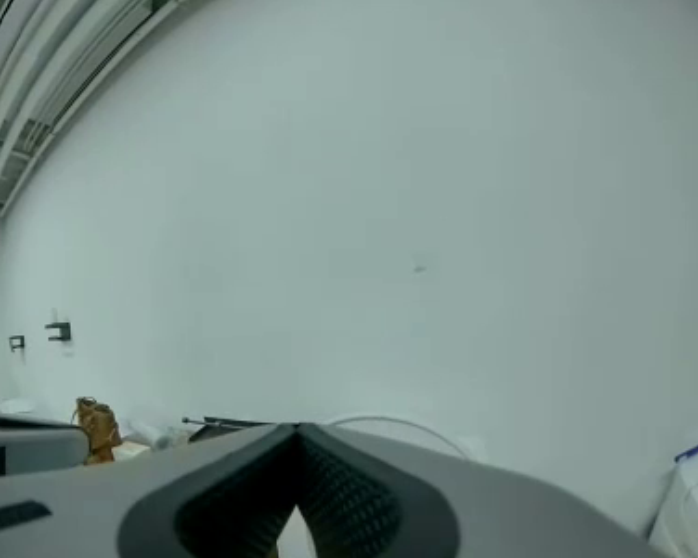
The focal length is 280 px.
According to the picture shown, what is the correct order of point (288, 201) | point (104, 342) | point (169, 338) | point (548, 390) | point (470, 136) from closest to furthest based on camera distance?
1. point (548, 390)
2. point (470, 136)
3. point (288, 201)
4. point (169, 338)
5. point (104, 342)

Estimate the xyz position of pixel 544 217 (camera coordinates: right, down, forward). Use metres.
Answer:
(0.411, -0.126, 0.541)

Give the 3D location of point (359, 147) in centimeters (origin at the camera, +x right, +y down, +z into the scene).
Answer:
(3.2, -32.1, 65.6)

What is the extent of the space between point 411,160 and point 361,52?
0.37 m

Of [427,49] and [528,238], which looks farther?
[427,49]

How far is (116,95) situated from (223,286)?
1.33 m

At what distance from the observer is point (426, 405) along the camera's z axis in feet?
1.92

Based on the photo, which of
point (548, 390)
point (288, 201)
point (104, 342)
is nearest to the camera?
point (548, 390)

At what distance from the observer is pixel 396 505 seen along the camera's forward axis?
2.26 inches

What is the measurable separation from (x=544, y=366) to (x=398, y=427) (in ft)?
1.18

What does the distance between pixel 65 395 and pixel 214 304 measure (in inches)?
55.20

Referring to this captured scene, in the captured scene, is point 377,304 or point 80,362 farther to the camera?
point 80,362

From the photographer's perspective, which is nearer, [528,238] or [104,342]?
[528,238]

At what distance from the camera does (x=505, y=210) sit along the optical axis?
1.851 feet

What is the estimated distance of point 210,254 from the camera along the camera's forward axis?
0.76 m

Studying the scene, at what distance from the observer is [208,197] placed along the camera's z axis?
774mm

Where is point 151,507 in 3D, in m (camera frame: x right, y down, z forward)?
(-0.041, 0.052, 0.042)

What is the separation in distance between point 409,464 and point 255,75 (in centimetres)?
103.3

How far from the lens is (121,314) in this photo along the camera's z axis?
0.88 meters

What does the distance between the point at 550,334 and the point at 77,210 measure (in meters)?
1.96

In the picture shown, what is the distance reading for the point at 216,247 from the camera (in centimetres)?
75.5

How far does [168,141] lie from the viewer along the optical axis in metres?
0.85

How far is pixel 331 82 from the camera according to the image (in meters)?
0.68
